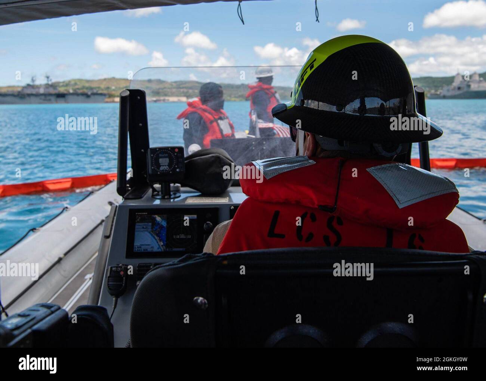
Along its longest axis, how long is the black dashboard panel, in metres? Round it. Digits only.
0.3
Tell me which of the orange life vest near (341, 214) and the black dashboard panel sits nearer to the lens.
orange life vest
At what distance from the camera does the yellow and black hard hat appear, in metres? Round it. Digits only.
1.2
